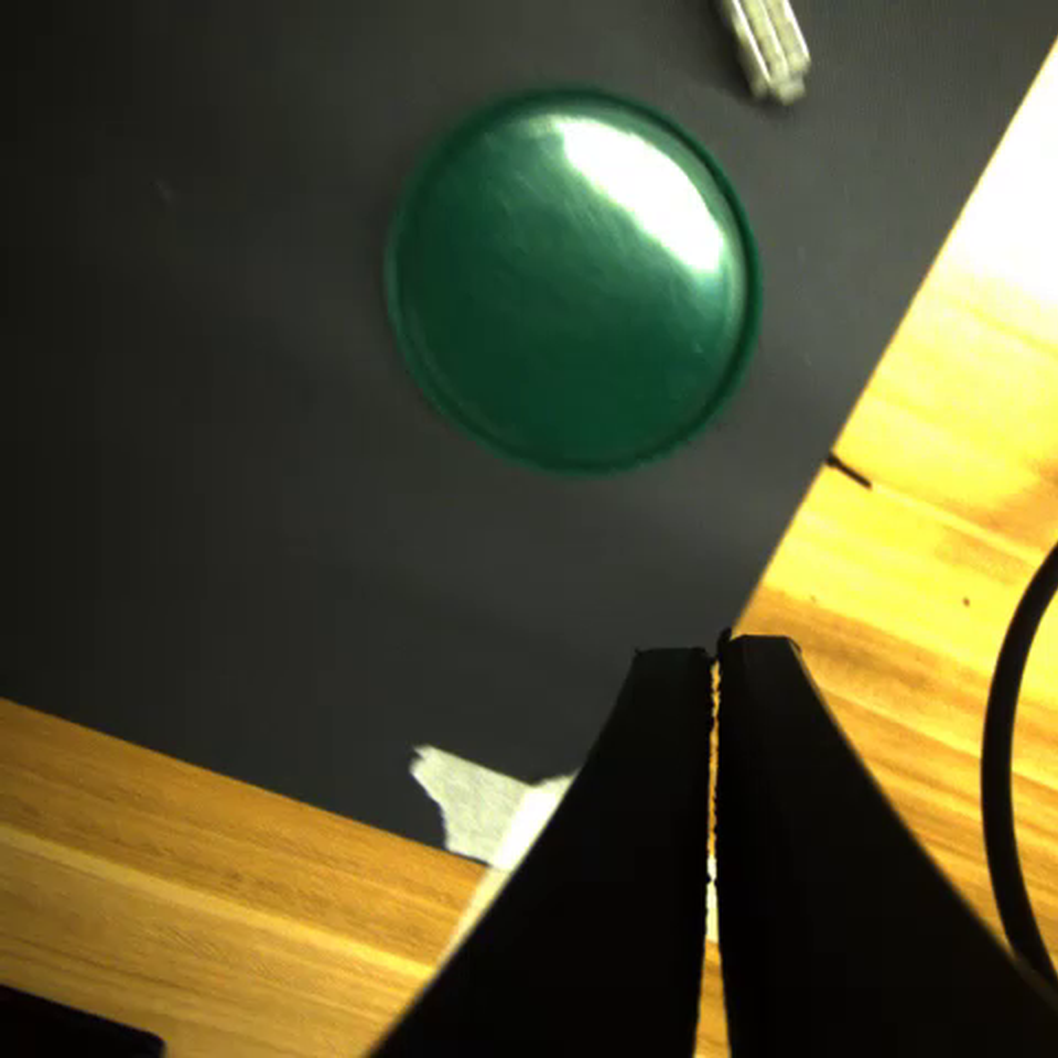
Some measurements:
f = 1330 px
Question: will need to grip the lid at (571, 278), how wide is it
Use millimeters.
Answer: About 80 millimeters across.

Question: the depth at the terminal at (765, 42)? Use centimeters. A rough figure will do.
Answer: 27 centimeters or so.

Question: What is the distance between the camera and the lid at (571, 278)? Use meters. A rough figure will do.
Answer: That's 0.29 meters.

